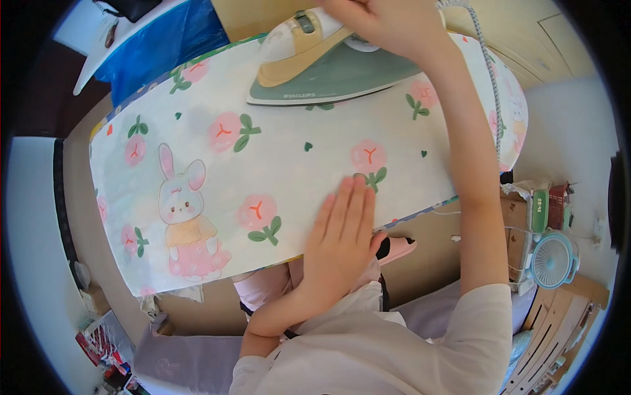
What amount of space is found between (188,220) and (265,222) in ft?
0.33

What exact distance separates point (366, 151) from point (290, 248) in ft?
0.48

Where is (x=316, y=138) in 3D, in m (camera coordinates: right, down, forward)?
(0.001, -0.073, 0.225)

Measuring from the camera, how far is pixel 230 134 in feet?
0.69

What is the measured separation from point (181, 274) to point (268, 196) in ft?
0.54

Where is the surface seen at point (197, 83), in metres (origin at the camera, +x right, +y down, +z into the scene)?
(-0.148, -0.149, 0.191)

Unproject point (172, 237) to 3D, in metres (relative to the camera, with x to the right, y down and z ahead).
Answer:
(-0.184, 0.046, 0.210)

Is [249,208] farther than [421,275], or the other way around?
[421,275]

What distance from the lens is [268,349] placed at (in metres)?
0.28

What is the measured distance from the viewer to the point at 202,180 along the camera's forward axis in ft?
0.69

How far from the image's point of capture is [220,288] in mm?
749

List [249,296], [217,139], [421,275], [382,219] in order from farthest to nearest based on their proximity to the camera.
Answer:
[421,275] → [249,296] → [382,219] → [217,139]

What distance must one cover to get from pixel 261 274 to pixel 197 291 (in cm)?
56.7

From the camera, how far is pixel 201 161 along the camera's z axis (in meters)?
0.21

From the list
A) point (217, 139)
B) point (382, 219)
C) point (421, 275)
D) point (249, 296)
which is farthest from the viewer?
point (421, 275)

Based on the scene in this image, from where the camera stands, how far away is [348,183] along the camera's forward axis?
23.2cm

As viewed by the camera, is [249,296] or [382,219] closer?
[382,219]

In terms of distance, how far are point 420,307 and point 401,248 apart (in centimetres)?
24.9

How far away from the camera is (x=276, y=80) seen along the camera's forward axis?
16.5 centimetres

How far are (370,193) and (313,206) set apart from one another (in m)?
0.07

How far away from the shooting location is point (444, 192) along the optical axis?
249mm

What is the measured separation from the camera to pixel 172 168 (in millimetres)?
201
